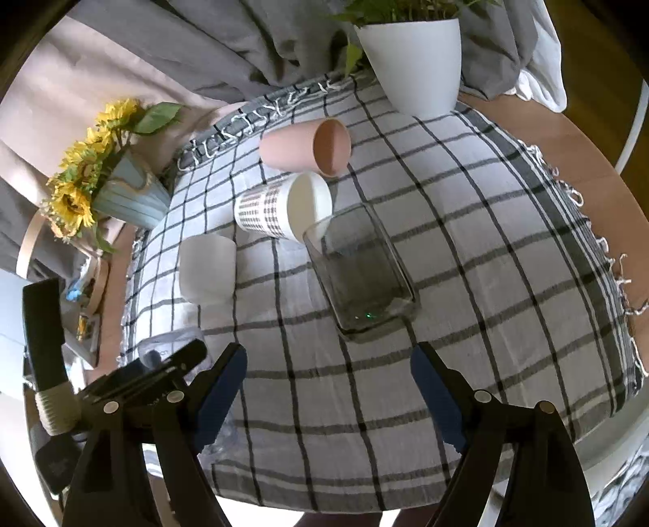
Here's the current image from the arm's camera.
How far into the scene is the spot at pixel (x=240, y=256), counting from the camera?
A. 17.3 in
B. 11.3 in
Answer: B
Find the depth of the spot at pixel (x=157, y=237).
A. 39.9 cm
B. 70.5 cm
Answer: A
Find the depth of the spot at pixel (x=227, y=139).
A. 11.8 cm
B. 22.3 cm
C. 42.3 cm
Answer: C
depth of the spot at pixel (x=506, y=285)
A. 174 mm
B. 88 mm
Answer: A
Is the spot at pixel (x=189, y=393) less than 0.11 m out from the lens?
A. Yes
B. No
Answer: A
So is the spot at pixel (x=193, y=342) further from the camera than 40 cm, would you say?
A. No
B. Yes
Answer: A
